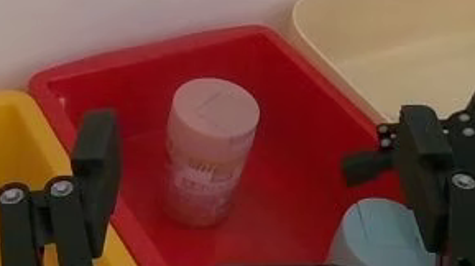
Prompt: What's the actual width across the pink jar?
Response: About 1.8 inches

Prompt: Along its longest axis, how long is the pink jar?
Response: About 3.7 inches

